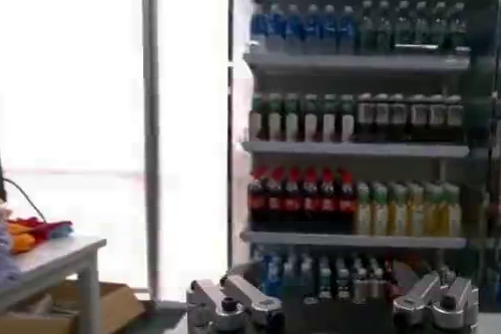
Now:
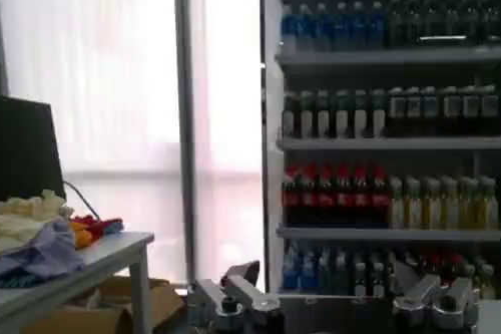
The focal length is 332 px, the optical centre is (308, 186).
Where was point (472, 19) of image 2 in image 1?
[440, 29]
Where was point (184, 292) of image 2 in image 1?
[147, 296]
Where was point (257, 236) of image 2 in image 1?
[219, 240]
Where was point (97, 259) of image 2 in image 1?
[37, 265]
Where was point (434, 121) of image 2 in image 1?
[401, 129]
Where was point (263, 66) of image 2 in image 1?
[230, 65]
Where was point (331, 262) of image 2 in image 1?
[296, 268]
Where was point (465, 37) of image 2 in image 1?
[436, 47]
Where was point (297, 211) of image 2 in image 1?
[263, 215]
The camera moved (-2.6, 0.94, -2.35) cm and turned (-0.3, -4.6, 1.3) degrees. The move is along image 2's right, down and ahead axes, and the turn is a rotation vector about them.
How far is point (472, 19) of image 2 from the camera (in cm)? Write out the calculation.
Match in image 1: (440, 29)
Lens distortion: small
Without the rotation = (440, 29) rotated by (0.3, 4.6, -1.3) degrees = (469, 18)
Shift in x = 469 − 472 = -3 px, too small to triangulate
Depth ≈ 128.2 cm
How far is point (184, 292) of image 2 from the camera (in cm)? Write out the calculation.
Match in image 1: (147, 296)
Lens distortion: small
Without the rotation = (147, 296) rotated by (0.3, 4.6, -1.3) degrees = (181, 294)
Shift in x = 181 − 184 = -3 px, too small to triangulate
Depth ≈ 205.8 cm
